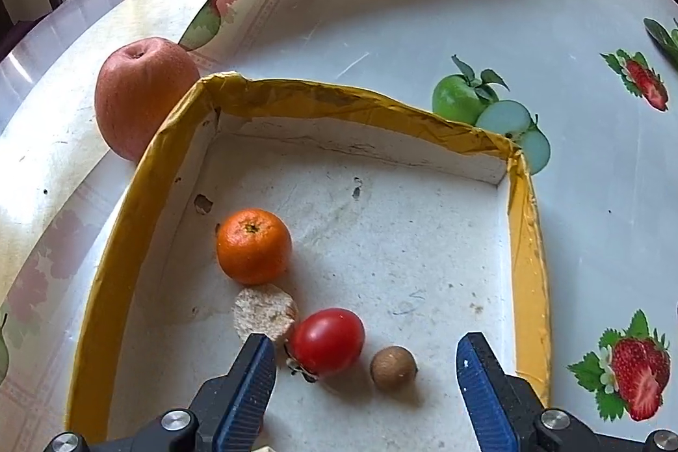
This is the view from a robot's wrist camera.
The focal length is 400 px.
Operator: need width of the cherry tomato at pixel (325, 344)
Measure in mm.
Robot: 32 mm
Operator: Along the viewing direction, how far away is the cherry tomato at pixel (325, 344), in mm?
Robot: 161 mm
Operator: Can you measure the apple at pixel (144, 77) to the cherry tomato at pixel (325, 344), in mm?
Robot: 163 mm
